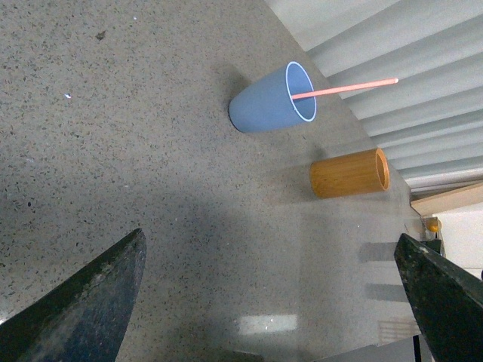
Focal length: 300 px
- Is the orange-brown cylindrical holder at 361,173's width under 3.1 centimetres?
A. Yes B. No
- B
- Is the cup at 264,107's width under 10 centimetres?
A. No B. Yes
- B
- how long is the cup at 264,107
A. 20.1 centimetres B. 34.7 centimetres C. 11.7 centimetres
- C
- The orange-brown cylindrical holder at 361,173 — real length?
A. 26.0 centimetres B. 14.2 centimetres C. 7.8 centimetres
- B
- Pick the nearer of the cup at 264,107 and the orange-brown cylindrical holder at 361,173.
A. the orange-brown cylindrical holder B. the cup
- B
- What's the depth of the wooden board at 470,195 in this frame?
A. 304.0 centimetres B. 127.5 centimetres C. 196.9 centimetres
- B
